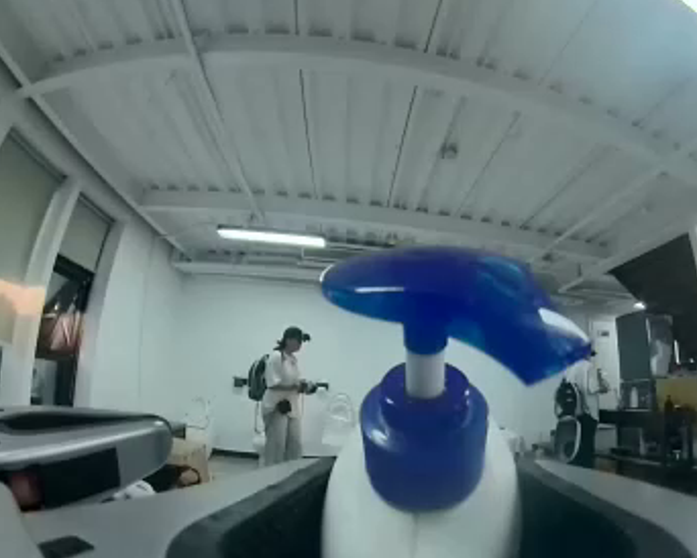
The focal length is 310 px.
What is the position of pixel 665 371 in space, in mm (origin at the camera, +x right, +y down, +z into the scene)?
(3451, 989, 2148)

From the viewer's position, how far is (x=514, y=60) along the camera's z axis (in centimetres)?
138.0

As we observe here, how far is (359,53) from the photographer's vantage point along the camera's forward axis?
1.468m

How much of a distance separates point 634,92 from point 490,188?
1.402 metres

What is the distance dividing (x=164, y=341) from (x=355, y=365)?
101.94 inches

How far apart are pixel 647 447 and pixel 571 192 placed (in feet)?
8.501

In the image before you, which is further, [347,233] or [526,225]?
[347,233]

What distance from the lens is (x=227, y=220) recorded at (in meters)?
3.643

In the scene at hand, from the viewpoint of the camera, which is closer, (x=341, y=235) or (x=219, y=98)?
(x=219, y=98)

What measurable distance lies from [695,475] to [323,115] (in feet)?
13.525

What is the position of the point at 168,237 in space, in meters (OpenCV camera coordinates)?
(-2.232, -0.531, 3.748)

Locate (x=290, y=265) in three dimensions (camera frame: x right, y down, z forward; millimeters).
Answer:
(-760, -175, 4128)

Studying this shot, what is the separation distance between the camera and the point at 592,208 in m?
2.394

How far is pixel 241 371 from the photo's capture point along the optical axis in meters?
4.078

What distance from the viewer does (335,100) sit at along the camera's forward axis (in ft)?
6.454

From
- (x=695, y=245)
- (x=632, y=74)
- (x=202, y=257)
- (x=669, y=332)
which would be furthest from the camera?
(x=202, y=257)

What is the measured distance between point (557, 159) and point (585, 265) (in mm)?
2186

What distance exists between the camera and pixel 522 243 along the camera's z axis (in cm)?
296.0

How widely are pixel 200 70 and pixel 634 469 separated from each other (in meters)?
4.532

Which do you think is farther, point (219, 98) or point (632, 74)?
point (219, 98)

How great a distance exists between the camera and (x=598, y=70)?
4.019ft

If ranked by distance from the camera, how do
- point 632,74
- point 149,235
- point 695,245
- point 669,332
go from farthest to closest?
point 149,235 → point 669,332 → point 695,245 → point 632,74

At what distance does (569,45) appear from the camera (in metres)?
1.174
